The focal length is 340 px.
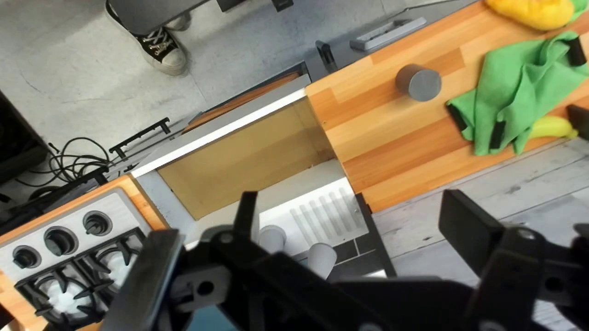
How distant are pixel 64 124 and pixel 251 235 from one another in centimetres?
122.4

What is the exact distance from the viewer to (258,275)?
8.9 cm

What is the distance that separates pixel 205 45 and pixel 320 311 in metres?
1.044

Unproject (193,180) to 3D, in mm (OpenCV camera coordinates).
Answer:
(-195, 29, 659)

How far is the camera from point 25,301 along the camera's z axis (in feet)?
2.088

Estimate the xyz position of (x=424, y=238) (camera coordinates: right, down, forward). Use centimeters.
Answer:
(18.4, 10.3, 47.5)

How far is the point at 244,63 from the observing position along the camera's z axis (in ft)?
3.345

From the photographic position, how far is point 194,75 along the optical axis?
1036mm

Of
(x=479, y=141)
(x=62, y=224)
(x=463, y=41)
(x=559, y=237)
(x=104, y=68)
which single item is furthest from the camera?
(x=104, y=68)

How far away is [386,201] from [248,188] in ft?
0.873

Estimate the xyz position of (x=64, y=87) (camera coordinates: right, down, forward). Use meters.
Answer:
(-0.715, -0.245, 1.053)

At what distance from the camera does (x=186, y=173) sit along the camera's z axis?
0.653 meters

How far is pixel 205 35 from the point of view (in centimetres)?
99.5

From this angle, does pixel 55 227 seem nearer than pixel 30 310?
Yes

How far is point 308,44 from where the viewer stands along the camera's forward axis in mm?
995

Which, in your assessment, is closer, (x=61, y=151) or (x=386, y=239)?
(x=386, y=239)

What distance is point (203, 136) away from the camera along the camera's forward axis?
1.820 feet

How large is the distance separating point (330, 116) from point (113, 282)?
0.485 m

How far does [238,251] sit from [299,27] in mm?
973

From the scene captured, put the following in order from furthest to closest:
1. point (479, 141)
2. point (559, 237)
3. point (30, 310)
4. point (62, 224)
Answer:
point (30, 310) > point (62, 224) > point (479, 141) > point (559, 237)

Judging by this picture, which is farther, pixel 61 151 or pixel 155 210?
pixel 61 151

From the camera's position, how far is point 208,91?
1.052m

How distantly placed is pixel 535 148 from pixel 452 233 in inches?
19.19
